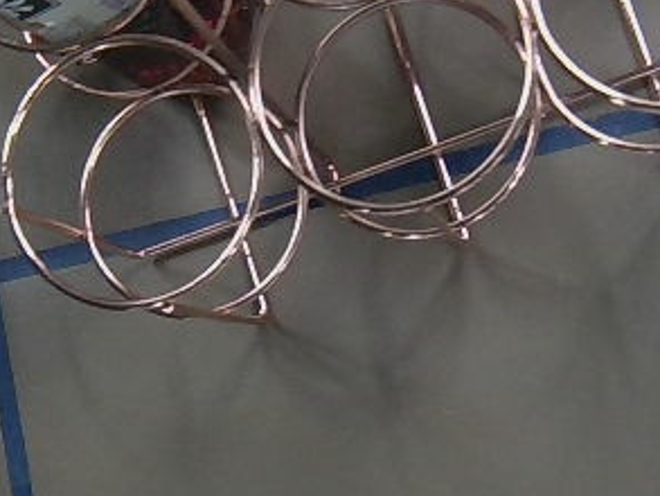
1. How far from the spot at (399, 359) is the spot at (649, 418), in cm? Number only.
10
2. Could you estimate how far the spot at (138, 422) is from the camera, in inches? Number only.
17
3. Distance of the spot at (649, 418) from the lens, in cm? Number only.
40
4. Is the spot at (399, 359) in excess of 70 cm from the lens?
no
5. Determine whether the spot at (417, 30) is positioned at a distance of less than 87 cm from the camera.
yes
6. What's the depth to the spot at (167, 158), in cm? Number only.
45
